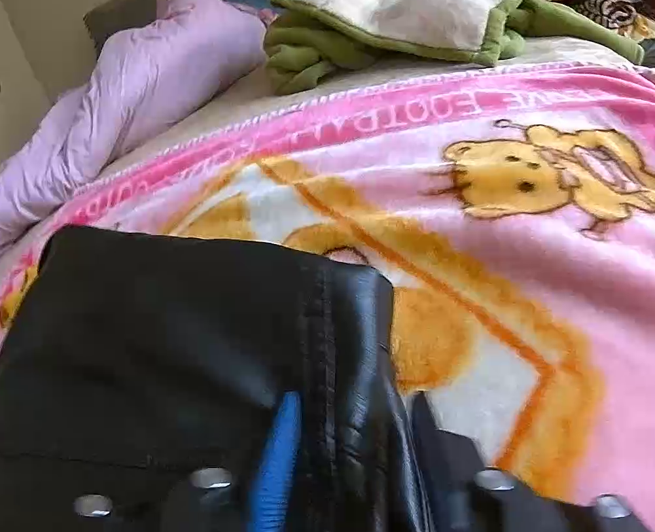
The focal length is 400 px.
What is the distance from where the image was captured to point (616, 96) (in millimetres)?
360

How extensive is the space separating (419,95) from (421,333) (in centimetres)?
37.4

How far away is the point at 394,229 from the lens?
0.923 ft

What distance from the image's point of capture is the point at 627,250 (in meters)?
0.19

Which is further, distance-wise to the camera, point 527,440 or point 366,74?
point 366,74

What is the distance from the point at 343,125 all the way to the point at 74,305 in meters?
0.38

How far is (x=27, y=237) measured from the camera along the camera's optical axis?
0.72 metres

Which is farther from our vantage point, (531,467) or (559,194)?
(559,194)

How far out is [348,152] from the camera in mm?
401

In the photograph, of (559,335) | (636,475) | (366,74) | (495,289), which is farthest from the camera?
(366,74)

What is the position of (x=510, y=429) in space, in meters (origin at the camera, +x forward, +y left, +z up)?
(0.154, -0.081, -0.072)

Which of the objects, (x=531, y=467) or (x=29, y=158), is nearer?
(x=531, y=467)

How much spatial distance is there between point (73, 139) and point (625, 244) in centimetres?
95.7

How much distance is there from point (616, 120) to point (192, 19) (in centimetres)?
94.5

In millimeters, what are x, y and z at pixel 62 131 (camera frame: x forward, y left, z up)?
(780, 642, 339)

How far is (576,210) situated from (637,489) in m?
0.19

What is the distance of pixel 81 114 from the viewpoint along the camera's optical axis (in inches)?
29.28

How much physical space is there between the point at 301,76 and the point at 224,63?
349mm

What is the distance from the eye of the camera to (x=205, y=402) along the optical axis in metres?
0.11

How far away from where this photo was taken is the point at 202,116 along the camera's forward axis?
33.09 inches

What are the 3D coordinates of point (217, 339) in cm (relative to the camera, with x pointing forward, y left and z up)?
(12.2, 3.5, -2.3)

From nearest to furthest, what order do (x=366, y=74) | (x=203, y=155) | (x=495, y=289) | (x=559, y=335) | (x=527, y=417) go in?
(x=527, y=417) → (x=559, y=335) → (x=495, y=289) → (x=203, y=155) → (x=366, y=74)

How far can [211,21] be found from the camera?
34.17 inches
